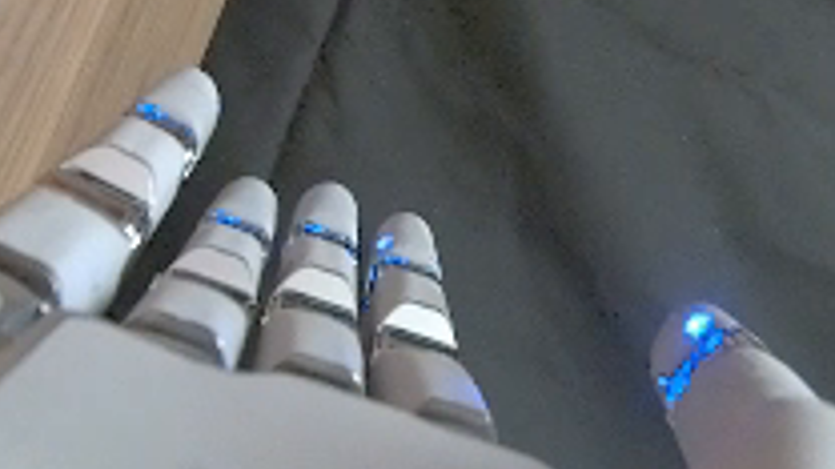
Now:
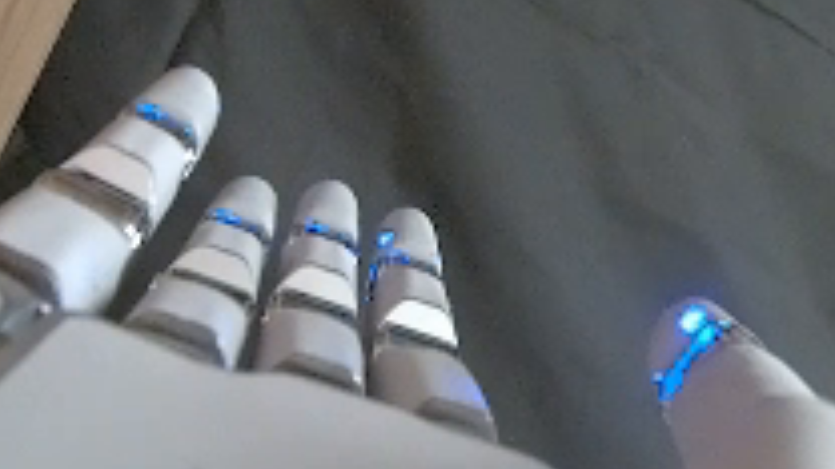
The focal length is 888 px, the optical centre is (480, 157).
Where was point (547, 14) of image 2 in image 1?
[667, 51]
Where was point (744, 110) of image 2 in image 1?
out of view
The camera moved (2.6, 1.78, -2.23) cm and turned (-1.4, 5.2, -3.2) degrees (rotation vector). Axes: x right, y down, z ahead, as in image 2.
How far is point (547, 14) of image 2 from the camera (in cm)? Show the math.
Match in image 1: (667, 51)
Lens distortion: small, but non-square pixels can throw off triangulation
Estimated depth ≈ 60.2 cm
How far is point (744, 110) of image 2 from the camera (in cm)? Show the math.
Match in image 1: out of view, so can't triangulate
Estimated depth ≈ 64.4 cm
